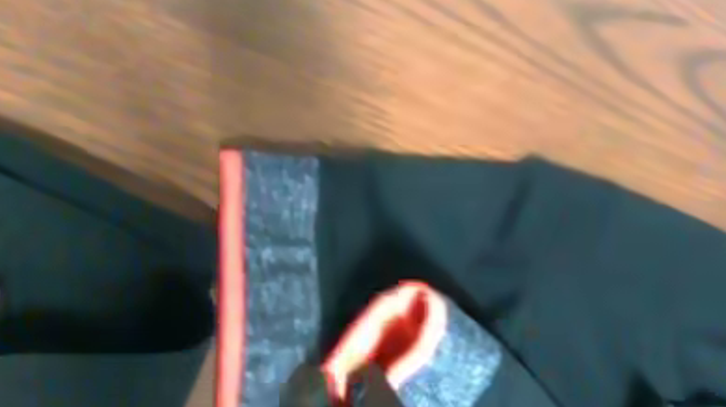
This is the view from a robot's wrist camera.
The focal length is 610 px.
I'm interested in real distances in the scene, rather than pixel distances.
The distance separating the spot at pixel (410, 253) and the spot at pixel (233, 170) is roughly 10.6 centimeters.
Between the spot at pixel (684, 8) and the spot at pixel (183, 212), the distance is 38.9 centimeters.
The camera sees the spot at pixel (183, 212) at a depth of 27.5 centimeters.
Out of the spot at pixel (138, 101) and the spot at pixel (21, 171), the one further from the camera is the spot at pixel (138, 101).
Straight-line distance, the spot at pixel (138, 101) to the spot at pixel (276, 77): 7.0 centimeters.
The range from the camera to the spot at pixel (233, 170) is 26.1 centimeters.
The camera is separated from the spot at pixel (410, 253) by 31.7 centimeters.
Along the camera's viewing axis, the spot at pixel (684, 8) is 44.4 centimeters out.
